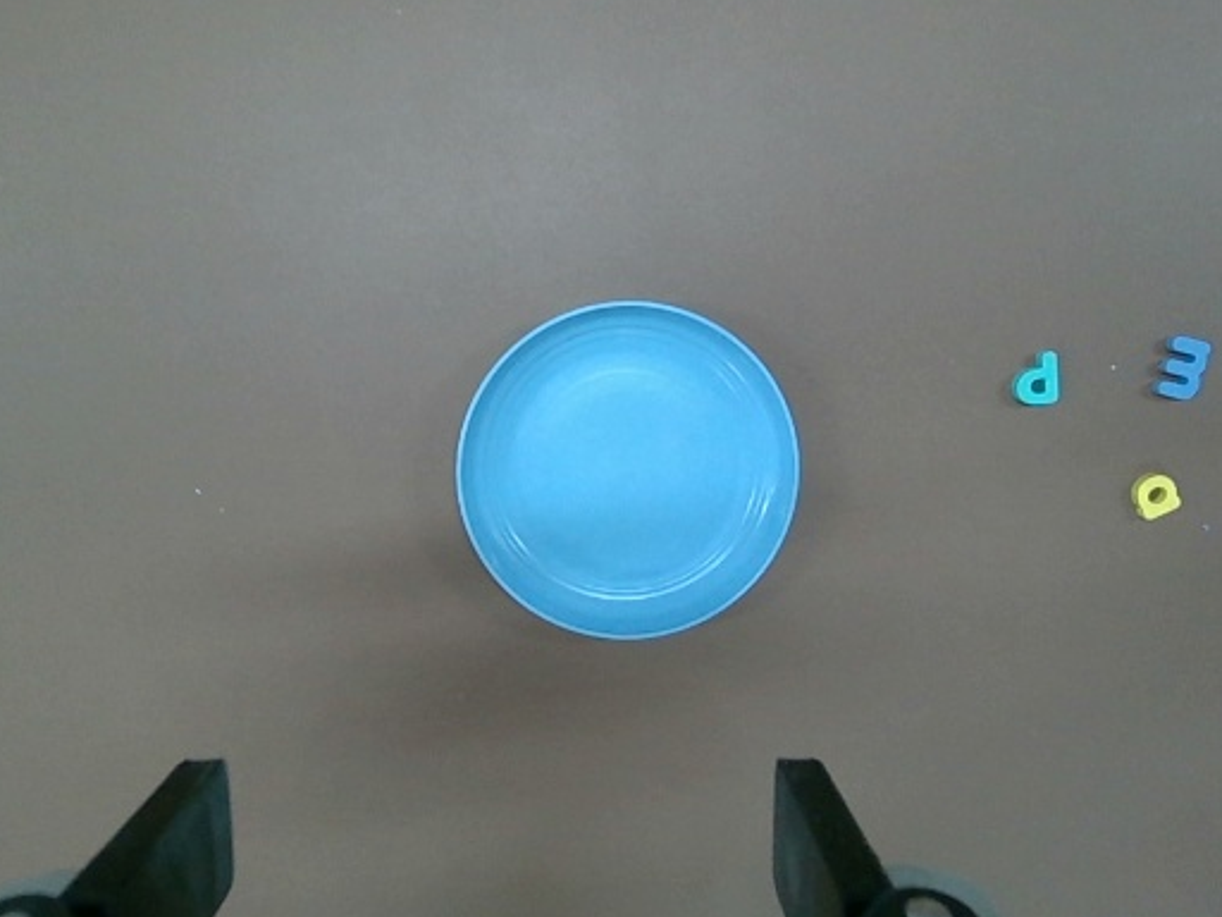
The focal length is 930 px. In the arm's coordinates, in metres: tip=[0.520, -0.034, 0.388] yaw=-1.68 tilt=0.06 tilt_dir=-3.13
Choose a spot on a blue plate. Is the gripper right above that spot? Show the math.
Blue plate: pixel (631, 466)
Where the gripper would land: (541, 438)
Error right in the image ≈ 0.053 m
Error up in the image ≈ -0.018 m
Image right, in the arm's axes = (cos(yaw), sin(yaw)) = (cos(-1.68), sin(-1.68)) = (-0.109, -0.994)
Image up, in the arm's axes = (-sin(yaw), cos(yaw)) = (0.994, -0.109)
Move = error right * image right + error up * image up = 0.053 * (-0.109, -0.994) + (-0.018) * (0.994, -0.109) = (-0.024, -0.051) m
New position = tip + move = (0.520, -0.034) + (-0.024, -0.051) = (0.496, -0.085) m
Length of the move = sqrt((-0.024)^2 + (-0.051)^2) = 0.056 m
Lined up (within 0.02 m)? 0.056 >= 0.02, so no
